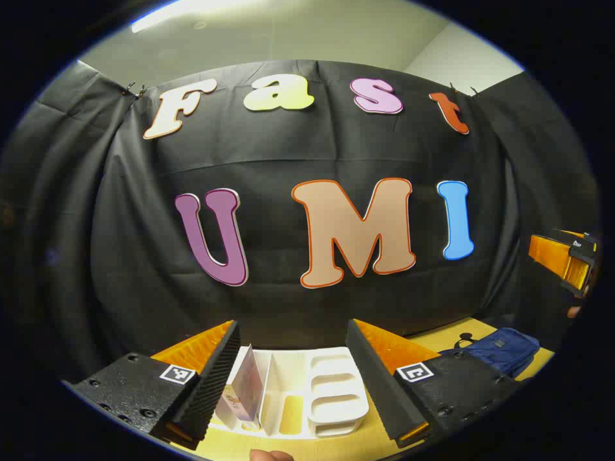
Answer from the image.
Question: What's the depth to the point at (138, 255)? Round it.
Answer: about 20 inches

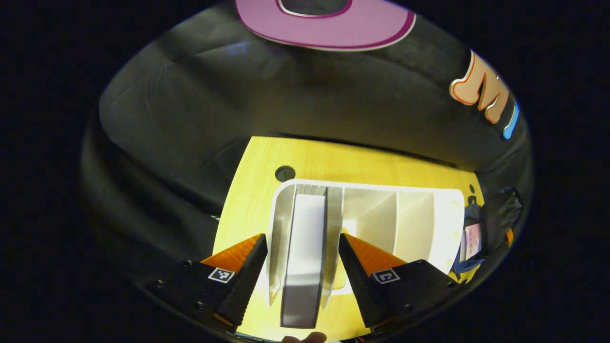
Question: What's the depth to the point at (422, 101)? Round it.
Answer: about 8 inches

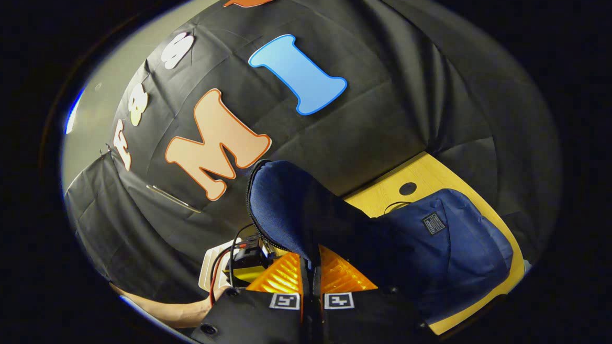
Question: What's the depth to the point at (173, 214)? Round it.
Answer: about 27 inches

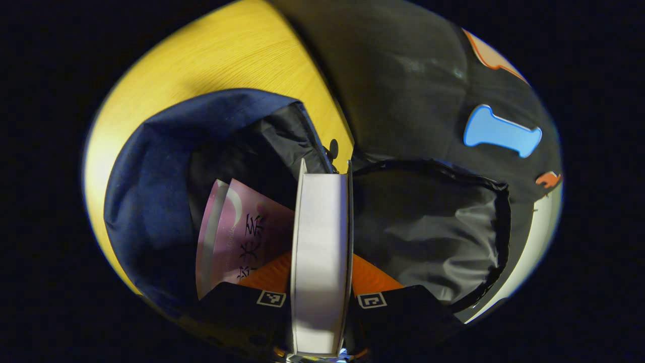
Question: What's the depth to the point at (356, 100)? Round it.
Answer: about 13 inches

